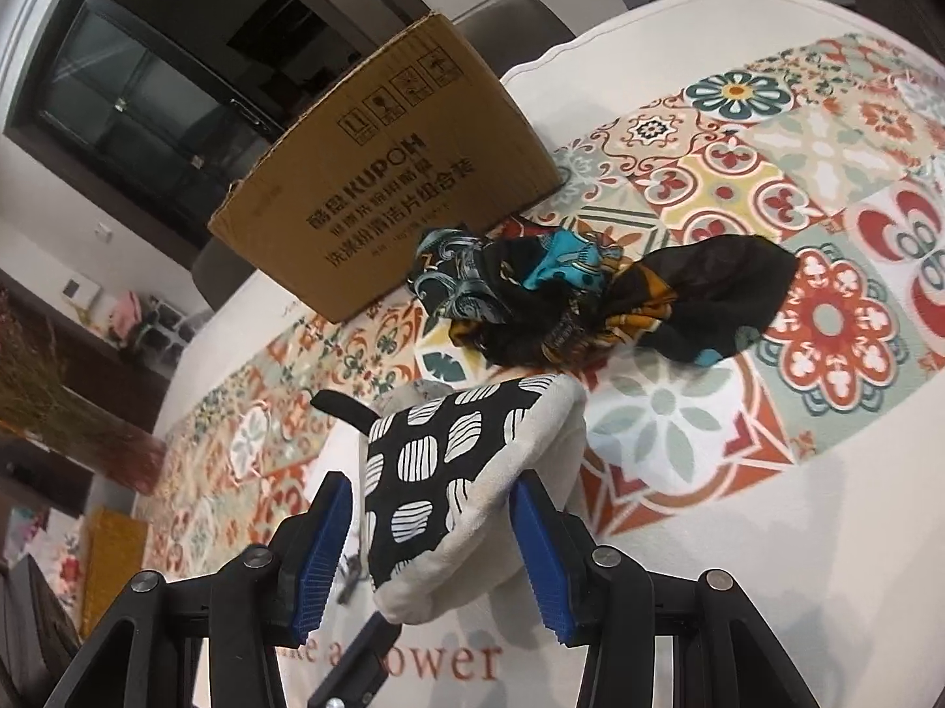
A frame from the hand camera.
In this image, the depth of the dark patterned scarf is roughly 16 cm.
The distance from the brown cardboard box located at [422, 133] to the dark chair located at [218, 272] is 75 cm.
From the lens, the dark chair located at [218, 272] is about 80 cm away.
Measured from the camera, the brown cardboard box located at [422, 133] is 22 cm away.
